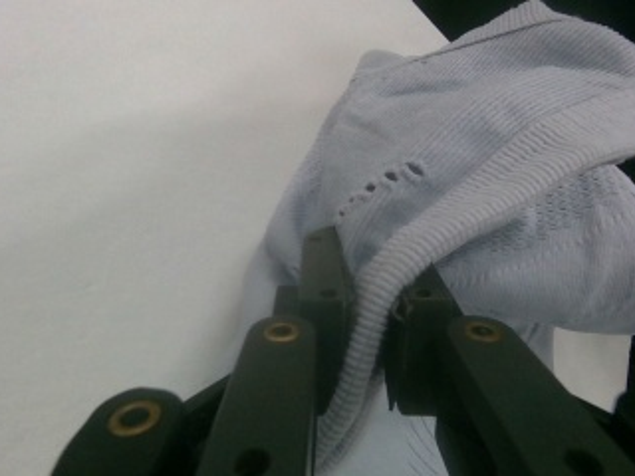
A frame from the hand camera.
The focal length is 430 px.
Which has the larger distance to the camera, the spot at (x=453, y=340) or the spot at (x=74, y=423)?
The spot at (x=74, y=423).
Let me know the depth of the spot at (x=139, y=183).
19 cm.
Report the point-to-point distance between the spot at (x=139, y=183) and the spot at (x=358, y=223).
12 cm.
31 cm: is the spot at (x=205, y=92) farther than that from the camera? Write 1 for yes and 0 for no.
0
At what distance from the camera does the spot at (x=78, y=312) appear?
15 cm.
How far is the spot at (x=455, y=322) to the spot at (x=74, y=423)?
13 cm.
What is the direct line distance between the spot at (x=453, y=340) and the spot at (x=205, y=92)?
21 cm.
